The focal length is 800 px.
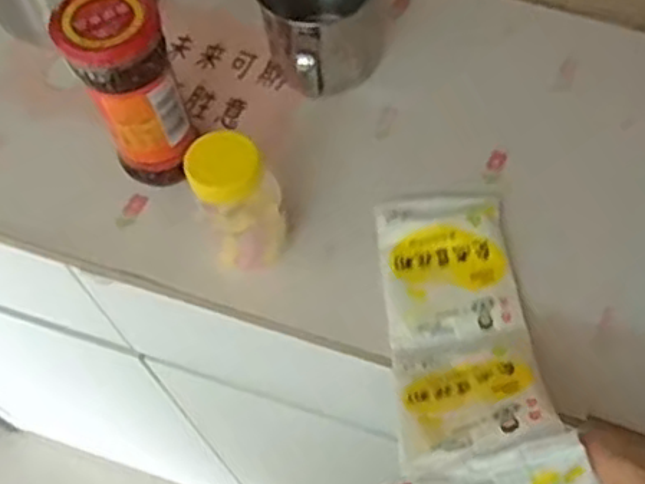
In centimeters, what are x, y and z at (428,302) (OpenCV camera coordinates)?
(7.4, 4.2, 55.1)

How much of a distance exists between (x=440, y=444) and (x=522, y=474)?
0.054 meters

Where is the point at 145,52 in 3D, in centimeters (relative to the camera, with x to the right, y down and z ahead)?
(-10.6, -11.7, 53.0)

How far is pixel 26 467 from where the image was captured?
1613 millimetres

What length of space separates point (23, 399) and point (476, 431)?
41.62 inches

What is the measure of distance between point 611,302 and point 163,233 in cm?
32.7

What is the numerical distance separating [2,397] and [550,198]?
40.85 inches

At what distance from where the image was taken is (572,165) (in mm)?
600

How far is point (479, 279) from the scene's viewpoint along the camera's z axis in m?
0.550

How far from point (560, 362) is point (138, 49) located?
34.5cm

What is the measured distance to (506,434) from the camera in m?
0.414

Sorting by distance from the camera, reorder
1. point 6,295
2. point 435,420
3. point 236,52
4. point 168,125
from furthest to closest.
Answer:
point 6,295 → point 236,52 → point 168,125 → point 435,420

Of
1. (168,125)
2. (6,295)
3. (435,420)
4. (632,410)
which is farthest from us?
(6,295)

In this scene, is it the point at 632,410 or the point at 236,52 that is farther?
the point at 236,52

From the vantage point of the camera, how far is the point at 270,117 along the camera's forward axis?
659 mm

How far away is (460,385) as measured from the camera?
47.6 centimetres

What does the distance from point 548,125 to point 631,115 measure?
2.63 inches

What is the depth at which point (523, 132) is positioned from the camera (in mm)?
616

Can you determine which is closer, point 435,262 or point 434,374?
point 434,374

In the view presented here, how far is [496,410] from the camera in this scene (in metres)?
0.436

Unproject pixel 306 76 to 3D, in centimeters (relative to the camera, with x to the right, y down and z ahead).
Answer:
(-0.9, -12.0, 60.2)

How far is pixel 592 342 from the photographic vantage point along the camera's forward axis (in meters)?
0.543

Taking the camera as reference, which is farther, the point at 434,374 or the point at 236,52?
the point at 236,52
